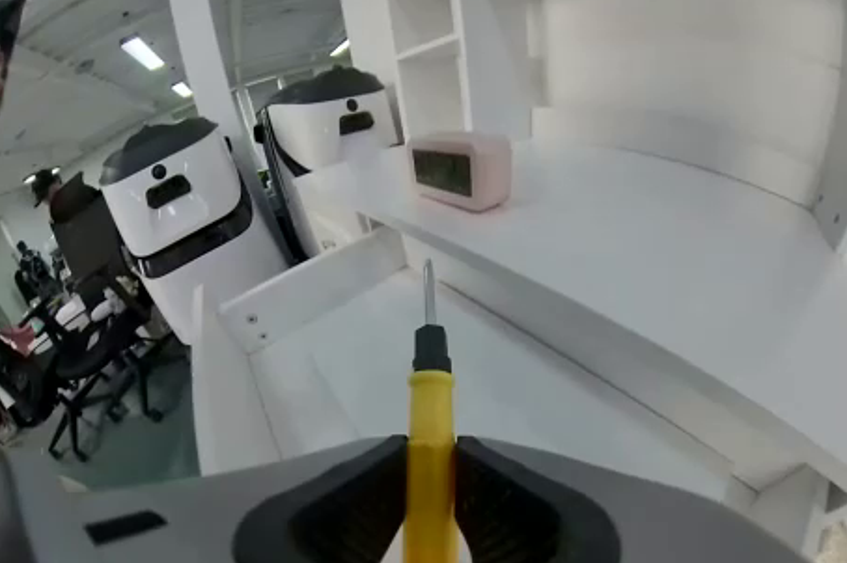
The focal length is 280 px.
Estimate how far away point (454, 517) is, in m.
0.097
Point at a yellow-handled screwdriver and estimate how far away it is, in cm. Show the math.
Location: (430, 470)
Edges: (407, 445), (454, 445)
Apparent span = 454 - 407 = 47 px
True span: about 1.8 cm
Depth = focal length * true span / apparent span = 280 * 1.8 / 47 = 10.7 cm
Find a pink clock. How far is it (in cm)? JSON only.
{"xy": [461, 168], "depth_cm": 27.3}
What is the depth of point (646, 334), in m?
0.140
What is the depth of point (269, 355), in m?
0.342
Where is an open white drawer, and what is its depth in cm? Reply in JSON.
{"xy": [282, 334], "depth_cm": 36.4}
